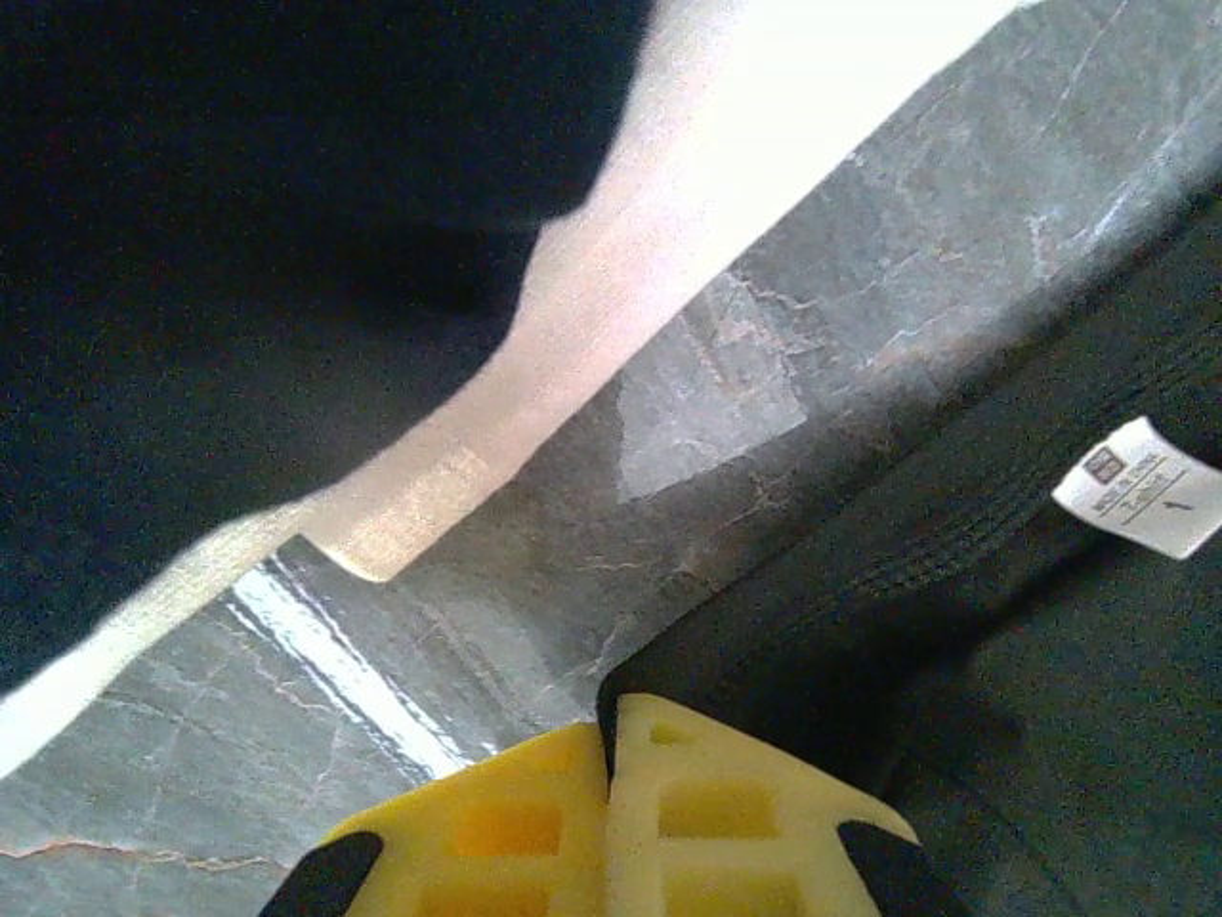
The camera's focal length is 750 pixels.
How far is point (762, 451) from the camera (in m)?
0.11
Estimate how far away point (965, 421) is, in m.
0.10
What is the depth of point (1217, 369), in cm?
9.6
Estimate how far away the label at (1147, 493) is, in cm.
10.0
